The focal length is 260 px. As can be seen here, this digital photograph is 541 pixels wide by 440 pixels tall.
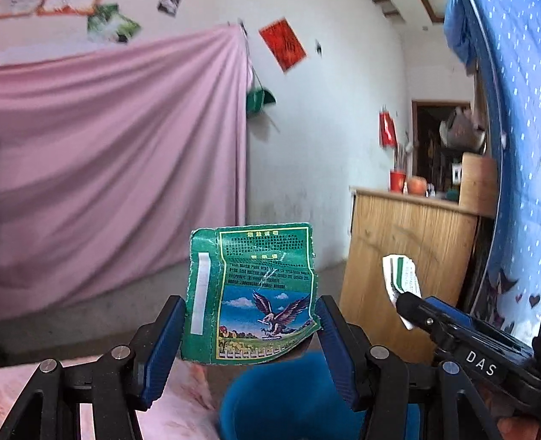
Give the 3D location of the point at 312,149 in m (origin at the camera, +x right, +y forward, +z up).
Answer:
(0.288, 1.734, 0.478)

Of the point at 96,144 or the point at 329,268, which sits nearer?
the point at 96,144

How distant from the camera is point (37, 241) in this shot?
654 mm

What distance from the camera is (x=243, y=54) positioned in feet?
3.771

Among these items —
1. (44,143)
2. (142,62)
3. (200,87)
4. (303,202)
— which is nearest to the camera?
(44,143)

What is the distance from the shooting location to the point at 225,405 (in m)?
0.263

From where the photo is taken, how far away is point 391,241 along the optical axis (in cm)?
72.0

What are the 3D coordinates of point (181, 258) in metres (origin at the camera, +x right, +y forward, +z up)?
(-0.393, 1.106, -0.170)

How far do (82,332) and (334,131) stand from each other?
80.29 inches

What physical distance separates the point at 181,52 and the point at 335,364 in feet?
4.104

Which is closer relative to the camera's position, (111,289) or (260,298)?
(260,298)

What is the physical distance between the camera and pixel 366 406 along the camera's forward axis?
0.057 metres

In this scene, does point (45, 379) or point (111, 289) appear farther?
point (111, 289)

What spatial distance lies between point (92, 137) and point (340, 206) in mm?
1824

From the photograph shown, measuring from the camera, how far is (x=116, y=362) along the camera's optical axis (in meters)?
0.060

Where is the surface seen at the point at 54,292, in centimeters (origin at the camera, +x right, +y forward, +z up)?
(-80.4, 70.7, -26.3)

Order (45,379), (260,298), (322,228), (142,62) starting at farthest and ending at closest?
(322,228) → (142,62) → (260,298) → (45,379)

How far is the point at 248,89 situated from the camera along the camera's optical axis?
1.186 m

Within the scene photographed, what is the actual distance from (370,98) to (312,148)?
1175mm

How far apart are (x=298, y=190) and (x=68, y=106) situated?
4.511 feet

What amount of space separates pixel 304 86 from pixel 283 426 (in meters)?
1.777

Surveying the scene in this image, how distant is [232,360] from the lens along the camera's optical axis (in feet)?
0.306

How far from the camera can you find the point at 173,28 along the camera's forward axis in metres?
0.920
